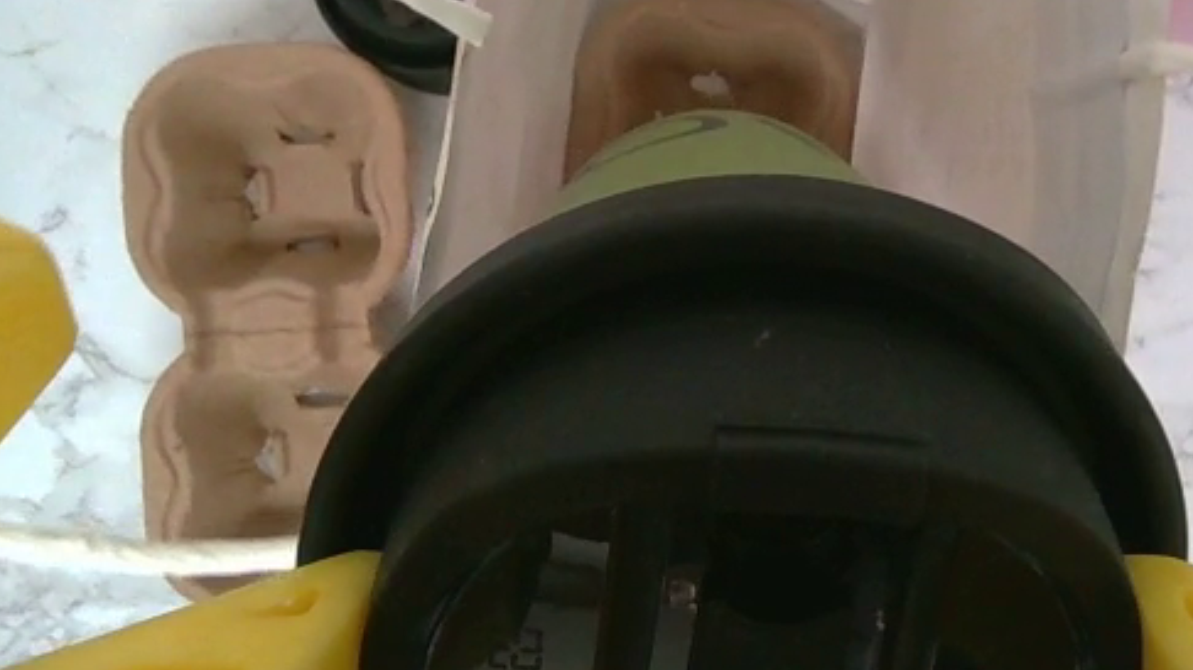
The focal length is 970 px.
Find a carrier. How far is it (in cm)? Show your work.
Location: (263, 261)
Endpoints: (256, 45), (288, 530)
Apparent span = √((288 − 256)² + (530 − 45)²) = 486 px
Actual span ≈ 19.2 cm
Depth = focal length × actual span / apparent span = 970 × 19.2 / 486 = 38.3 cm
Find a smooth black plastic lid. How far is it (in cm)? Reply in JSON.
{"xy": [742, 457], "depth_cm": 6.6}
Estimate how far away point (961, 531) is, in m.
0.071
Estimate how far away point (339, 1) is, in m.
0.357
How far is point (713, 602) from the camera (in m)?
0.076
